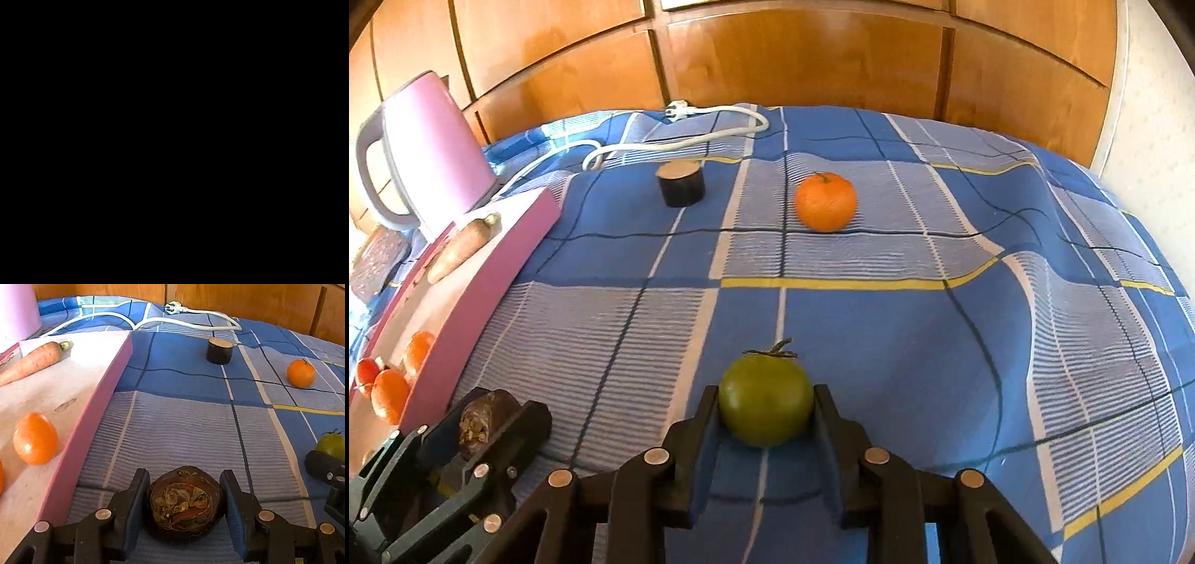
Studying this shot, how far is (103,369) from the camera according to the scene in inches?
8.81

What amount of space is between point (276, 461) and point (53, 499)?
0.500 ft

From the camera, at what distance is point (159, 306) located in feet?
1.371

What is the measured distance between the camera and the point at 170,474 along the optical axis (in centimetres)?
10.5

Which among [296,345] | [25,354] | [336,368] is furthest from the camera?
[296,345]

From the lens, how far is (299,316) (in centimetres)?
41.8

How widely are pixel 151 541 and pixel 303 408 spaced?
205 millimetres

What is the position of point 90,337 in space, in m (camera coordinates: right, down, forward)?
(-0.107, -0.111, 0.242)

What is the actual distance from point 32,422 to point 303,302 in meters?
0.587

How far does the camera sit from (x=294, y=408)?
0.667 ft

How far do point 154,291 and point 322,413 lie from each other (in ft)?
1.371

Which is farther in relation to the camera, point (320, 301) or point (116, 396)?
point (320, 301)

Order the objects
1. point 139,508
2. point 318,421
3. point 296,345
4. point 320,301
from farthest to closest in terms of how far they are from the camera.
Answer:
point 320,301 > point 296,345 > point 318,421 > point 139,508

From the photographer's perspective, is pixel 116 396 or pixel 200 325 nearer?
pixel 116 396

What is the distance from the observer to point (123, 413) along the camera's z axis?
17.8 cm

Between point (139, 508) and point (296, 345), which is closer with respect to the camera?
point (139, 508)

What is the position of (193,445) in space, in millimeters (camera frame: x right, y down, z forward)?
(16, 16, 157)

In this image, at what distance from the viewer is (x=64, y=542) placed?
0.209 feet

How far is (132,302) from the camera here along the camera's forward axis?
0.400m

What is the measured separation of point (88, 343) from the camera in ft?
0.806

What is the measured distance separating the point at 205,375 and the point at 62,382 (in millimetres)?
162

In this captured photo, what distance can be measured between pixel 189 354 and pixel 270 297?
1.053ft

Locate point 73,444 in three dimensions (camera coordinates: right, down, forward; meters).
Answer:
(-0.058, 0.012, 0.113)
